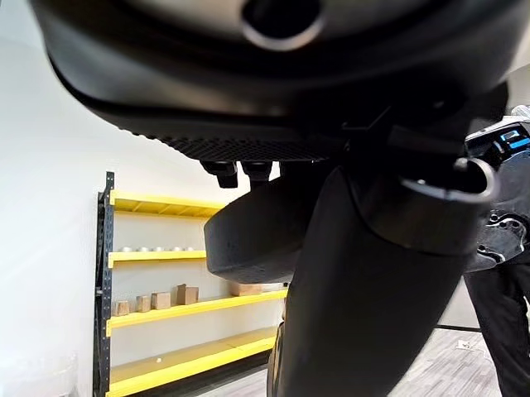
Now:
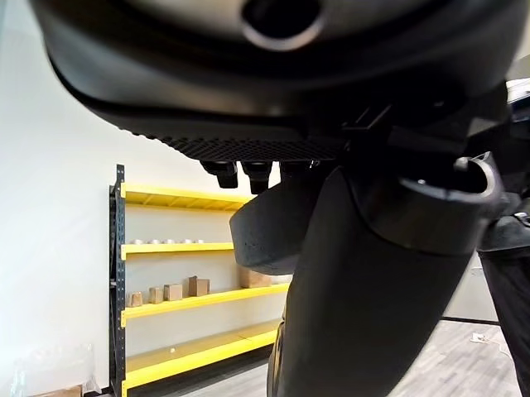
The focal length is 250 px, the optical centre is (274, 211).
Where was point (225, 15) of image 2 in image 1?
on the gripper
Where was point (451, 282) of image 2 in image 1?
on the gripper
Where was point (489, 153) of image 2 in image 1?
hidden
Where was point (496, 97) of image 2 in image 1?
on the gripper
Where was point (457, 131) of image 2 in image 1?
on the gripper
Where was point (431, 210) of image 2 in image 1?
on the gripper
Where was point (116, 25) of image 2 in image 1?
on the gripper
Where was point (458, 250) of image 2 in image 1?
on the gripper
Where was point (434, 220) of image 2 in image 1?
on the gripper
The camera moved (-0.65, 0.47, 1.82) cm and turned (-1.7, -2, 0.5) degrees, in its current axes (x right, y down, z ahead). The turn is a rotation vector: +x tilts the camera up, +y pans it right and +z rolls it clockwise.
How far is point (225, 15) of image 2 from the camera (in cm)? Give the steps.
Same point in image 1: it moves with the camera, so can't triangulate
Depth by eye ~ 4.3 cm
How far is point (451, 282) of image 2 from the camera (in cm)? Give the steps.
Same point in image 1: it moves with the camera, so can't triangulate
Depth by eye ~ 7.0 cm
